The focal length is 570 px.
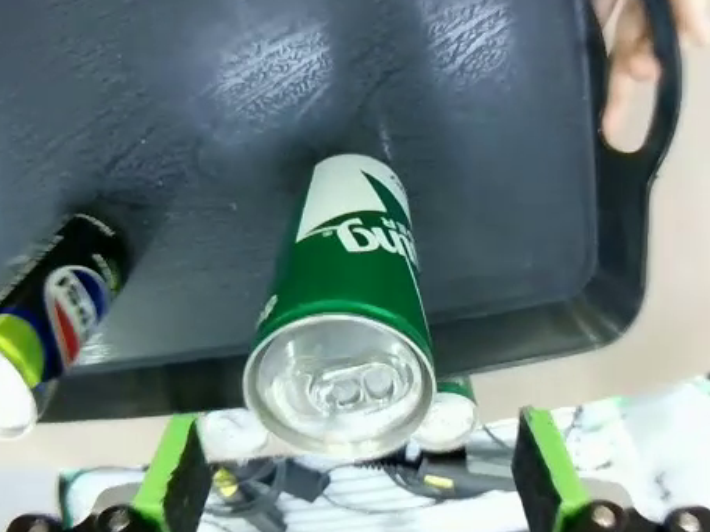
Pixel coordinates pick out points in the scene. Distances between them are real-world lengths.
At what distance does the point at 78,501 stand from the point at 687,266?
92.9cm

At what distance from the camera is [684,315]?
0.495 m

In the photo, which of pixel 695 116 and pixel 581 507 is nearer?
pixel 581 507

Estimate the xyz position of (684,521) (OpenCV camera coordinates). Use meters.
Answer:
(0.061, 0.049, 0.086)

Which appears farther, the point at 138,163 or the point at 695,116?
the point at 695,116

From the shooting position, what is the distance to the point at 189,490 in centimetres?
11.7

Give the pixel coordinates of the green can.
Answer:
(344, 311)

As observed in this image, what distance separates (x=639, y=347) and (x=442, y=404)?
0.273 m

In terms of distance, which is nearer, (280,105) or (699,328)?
(280,105)

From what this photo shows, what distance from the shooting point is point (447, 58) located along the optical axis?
1.052ft

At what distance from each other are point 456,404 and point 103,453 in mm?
456

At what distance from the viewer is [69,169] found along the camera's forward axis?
35.1 centimetres

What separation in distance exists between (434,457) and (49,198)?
0.594 metres

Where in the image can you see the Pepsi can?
(22, 334)

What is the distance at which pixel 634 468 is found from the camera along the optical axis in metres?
0.669

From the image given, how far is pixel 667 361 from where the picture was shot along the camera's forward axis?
1.710 ft

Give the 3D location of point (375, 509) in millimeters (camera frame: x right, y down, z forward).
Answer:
(30, 383, 840)

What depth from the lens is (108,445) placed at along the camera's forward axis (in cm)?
59.6

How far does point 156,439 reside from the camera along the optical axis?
585 millimetres

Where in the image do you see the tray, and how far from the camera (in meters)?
[266,46], 0.317 meters
